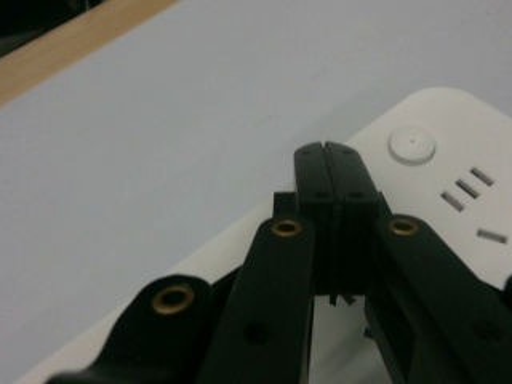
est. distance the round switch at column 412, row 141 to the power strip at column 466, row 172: 2 cm
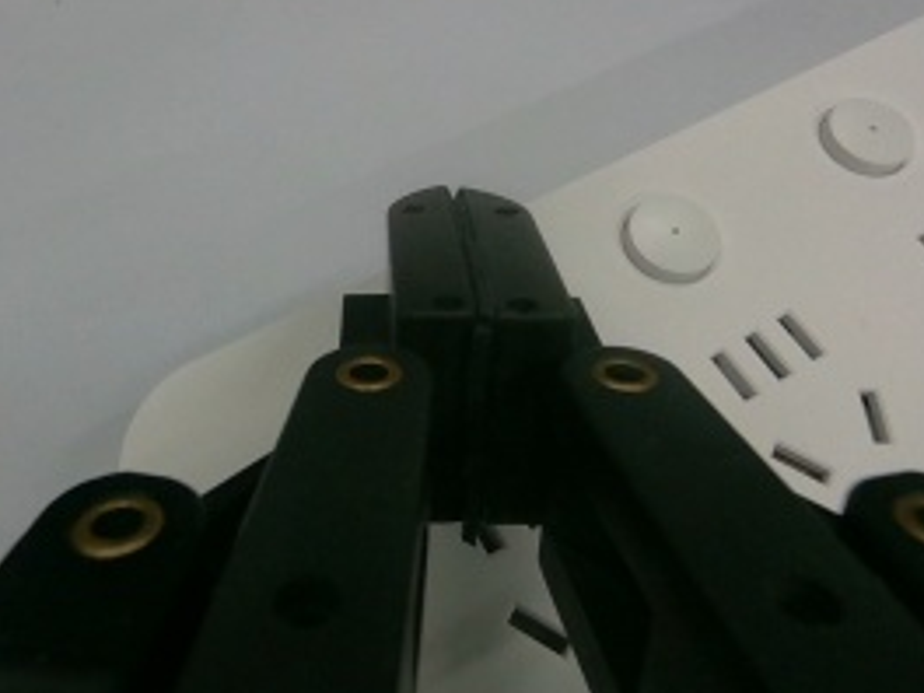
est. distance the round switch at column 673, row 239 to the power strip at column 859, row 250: 3 cm
